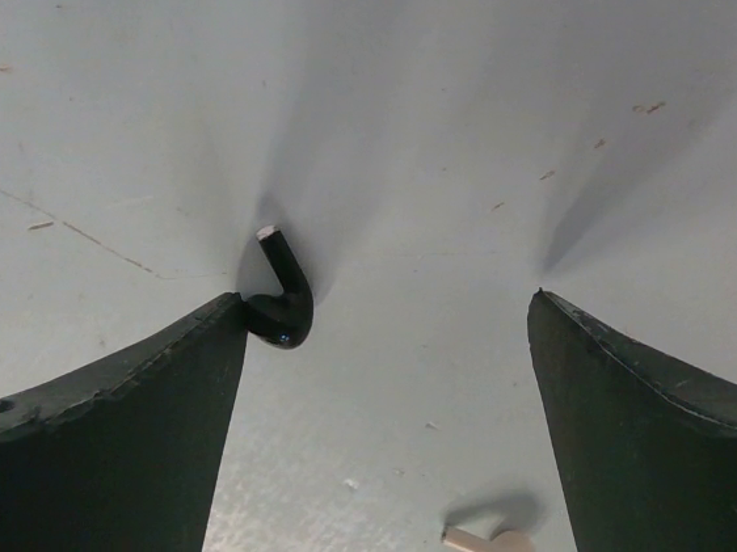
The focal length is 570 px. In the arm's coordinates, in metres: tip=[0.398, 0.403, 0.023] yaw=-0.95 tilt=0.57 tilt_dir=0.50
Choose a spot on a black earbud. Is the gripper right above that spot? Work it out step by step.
Black earbud: at (278, 315)
Going straight down, the gripper lands at: (385, 295)
Offset right in the picture ≈ -0.029 m
Offset up in the picture ≈ -0.004 m
Picture right, in the arm's axes = (cos(yaw), sin(yaw)) = (cos(-0.95), sin(-0.95)) = (0.582, -0.813)
Picture up, in the arm's axes = (-sin(yaw), cos(yaw)) = (0.813, 0.582)
Move = offset right · picture right + offset up · picture up = -0.029 · (0.582, -0.813) + (-0.004) · (0.813, 0.582) = (-0.020, 0.021) m
New position = tip + move = (0.398, 0.403) + (-0.020, 0.021) = (0.378, 0.424) m
Length of the move = √((-0.020)² + 0.021²) = 0.029 m
Lined up (within 0.02 m)? 0.029 ≥ 0.02, so no
